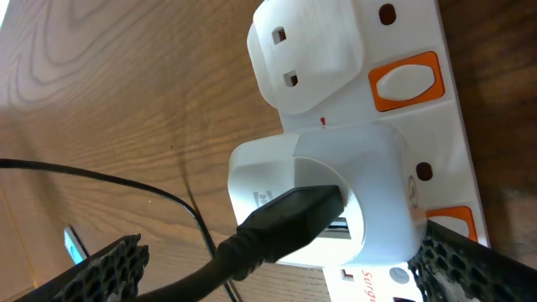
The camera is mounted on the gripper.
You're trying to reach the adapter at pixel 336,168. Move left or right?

right

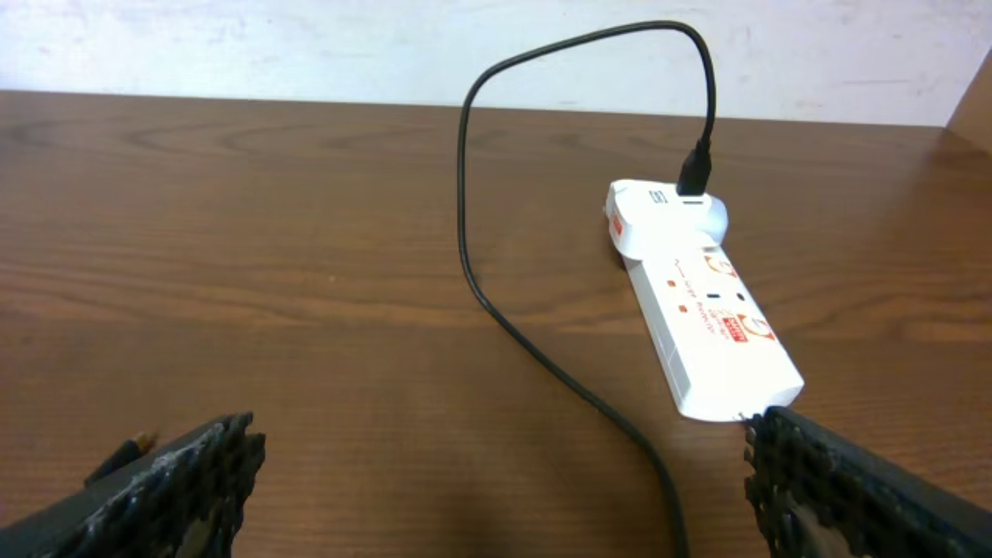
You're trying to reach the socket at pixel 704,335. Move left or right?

right

